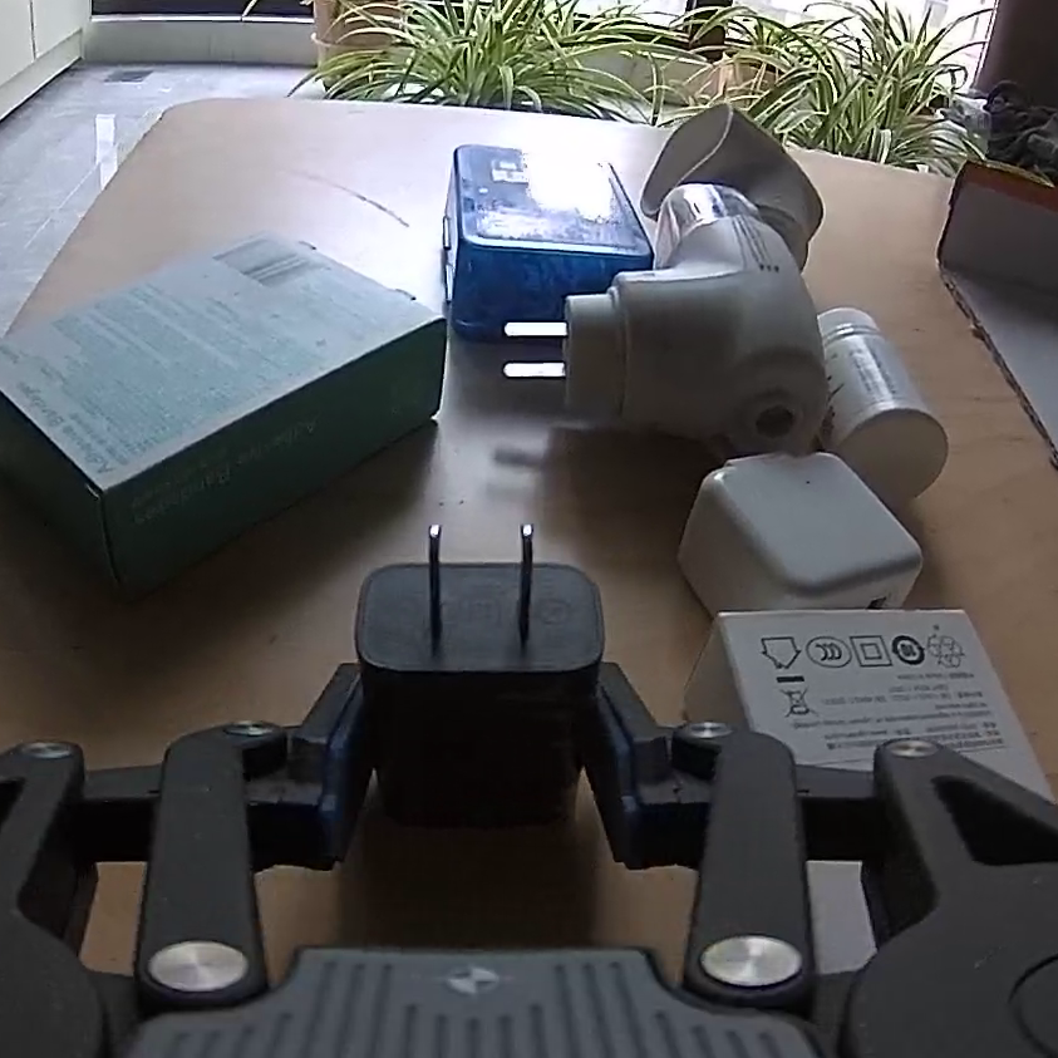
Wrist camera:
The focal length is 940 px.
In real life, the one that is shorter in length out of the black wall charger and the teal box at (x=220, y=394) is the black wall charger.
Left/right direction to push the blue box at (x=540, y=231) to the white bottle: right.
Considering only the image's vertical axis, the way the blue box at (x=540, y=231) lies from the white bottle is up.
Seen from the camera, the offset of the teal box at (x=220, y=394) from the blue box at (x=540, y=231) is 73 mm to the left, 54 mm down and 75 mm back.
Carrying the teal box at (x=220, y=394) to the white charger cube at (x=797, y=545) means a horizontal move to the right in the frame.
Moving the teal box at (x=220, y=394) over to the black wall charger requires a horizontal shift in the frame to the right.
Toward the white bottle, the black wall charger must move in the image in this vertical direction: up.
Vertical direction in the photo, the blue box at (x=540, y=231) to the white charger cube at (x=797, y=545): down.
